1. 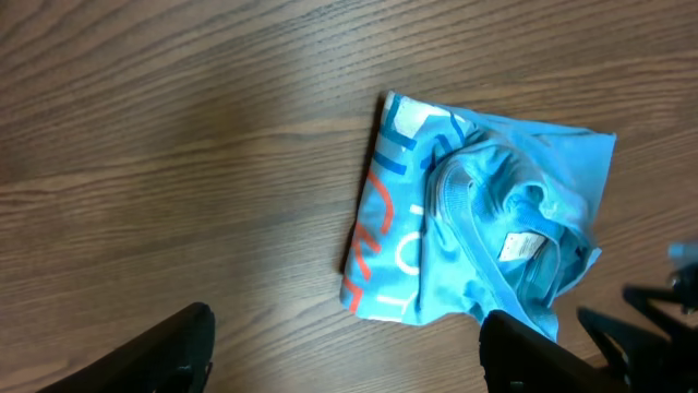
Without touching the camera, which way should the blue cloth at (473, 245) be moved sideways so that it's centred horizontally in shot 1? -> Left
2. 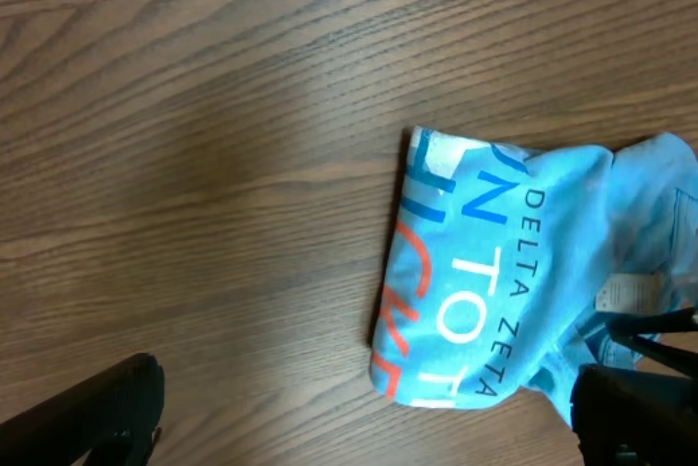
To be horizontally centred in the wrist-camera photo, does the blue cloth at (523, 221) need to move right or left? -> Left
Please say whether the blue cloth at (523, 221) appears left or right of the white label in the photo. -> Left
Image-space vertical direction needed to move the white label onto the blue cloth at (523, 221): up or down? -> Up
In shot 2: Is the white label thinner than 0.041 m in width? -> Yes
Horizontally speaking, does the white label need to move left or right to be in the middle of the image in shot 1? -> Left
